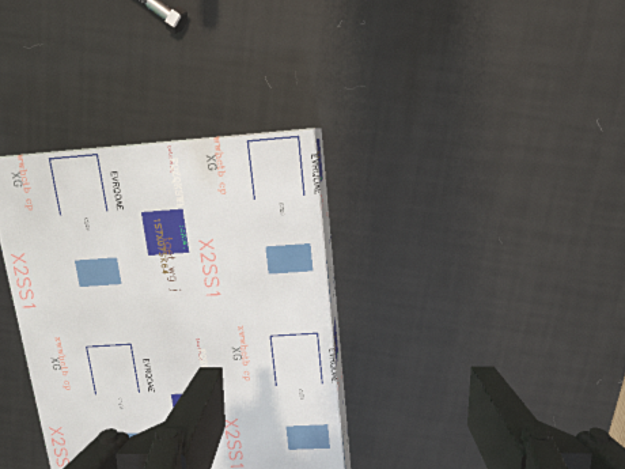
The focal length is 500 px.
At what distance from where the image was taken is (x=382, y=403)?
32.2 centimetres

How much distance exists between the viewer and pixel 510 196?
0.288m

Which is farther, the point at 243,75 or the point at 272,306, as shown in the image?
the point at 243,75

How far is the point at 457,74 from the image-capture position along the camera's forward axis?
0.277m

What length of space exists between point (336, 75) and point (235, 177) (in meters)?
0.088

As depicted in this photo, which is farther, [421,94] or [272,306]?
[421,94]

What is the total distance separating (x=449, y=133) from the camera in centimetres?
28.4

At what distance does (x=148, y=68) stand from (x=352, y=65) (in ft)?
0.385

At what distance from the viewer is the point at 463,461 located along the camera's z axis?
12.81 inches

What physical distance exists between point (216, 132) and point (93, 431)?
7.22 inches

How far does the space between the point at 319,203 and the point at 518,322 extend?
5.97 inches

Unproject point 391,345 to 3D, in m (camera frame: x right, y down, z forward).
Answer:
(0.050, 0.070, 0.313)

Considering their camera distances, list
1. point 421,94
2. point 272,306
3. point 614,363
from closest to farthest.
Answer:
1. point 272,306
2. point 421,94
3. point 614,363

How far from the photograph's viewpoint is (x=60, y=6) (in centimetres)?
28.8

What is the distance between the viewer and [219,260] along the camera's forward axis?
257mm

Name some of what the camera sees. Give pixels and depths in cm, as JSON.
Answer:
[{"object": "box", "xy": [182, 298], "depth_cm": 26.3}, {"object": "bolt", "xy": [154, 4], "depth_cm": 27.4}]

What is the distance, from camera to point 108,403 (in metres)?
0.279

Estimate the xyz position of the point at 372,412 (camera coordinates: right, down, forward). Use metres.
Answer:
(0.039, 0.115, 0.324)
